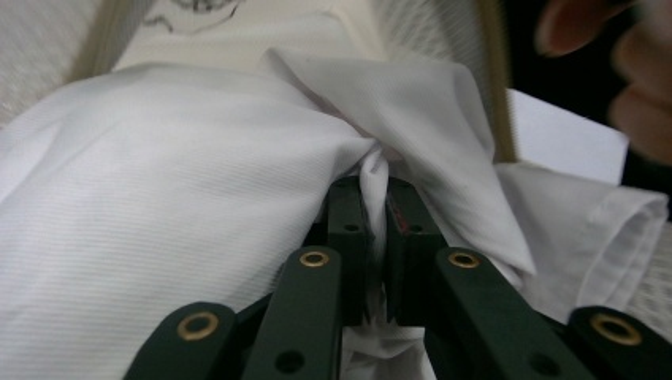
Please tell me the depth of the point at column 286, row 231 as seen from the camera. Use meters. Maybe 0.087 meters.
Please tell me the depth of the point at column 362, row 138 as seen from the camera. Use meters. Maybe 0.103 meters.
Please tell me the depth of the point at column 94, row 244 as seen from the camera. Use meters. Maybe 0.077 meters.
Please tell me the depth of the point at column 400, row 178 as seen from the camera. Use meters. Maybe 0.105 meters.
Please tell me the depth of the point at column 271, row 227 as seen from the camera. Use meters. Maybe 0.085 meters.
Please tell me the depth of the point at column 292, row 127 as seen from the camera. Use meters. Maybe 0.097 meters.
